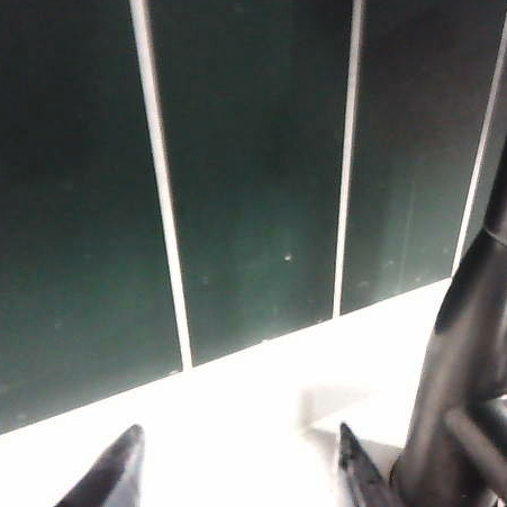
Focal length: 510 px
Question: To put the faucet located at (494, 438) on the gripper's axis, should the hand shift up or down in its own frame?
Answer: Down

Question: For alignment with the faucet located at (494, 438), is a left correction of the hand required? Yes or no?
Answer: No

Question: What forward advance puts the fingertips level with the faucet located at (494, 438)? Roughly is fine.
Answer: 0.05 meters

